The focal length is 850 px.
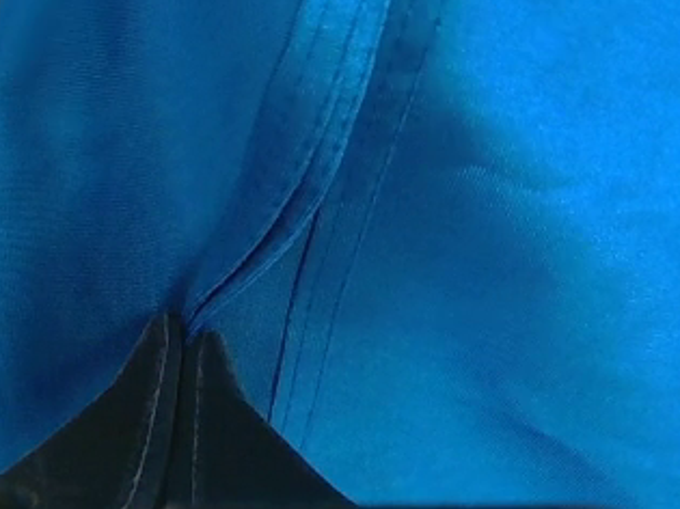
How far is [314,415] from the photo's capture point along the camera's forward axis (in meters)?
0.16

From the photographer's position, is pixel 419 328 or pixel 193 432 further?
pixel 419 328

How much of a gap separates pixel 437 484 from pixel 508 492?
15 mm

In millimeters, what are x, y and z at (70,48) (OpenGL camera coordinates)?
(-41, 32, -125)

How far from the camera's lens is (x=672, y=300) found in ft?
0.53

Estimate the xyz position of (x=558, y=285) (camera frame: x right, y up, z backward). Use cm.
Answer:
(3.8, -0.5, -15.5)

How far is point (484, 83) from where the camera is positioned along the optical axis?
0.14m

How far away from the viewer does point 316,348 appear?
0.508 feet

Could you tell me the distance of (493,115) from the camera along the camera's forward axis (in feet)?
0.47

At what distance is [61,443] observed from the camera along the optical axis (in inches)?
3.51

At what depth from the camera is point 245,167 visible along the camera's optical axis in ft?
0.45

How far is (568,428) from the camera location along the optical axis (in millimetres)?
169

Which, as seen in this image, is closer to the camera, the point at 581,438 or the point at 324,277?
the point at 324,277

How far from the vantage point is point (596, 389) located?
6.53 inches

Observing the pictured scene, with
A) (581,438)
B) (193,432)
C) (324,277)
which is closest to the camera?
(193,432)

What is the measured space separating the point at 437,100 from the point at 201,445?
7.4 centimetres

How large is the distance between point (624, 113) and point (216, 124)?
0.07m

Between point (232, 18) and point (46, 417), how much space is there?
7.5 cm

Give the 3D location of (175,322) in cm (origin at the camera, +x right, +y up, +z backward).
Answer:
(-2.8, -1.2, -14.3)

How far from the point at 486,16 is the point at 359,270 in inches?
1.84

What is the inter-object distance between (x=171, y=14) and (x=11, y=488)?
78 millimetres

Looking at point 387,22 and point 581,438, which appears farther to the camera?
point 581,438

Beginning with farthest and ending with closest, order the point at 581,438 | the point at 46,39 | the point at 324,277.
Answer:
the point at 581,438 > the point at 324,277 > the point at 46,39
